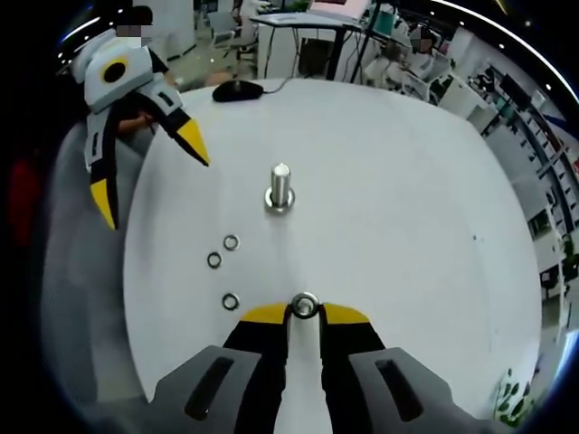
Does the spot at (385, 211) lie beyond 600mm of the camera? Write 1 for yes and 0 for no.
0

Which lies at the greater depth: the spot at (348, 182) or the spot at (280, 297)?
the spot at (348, 182)

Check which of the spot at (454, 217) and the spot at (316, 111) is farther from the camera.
the spot at (316, 111)

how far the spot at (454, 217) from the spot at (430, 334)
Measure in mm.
about 216mm

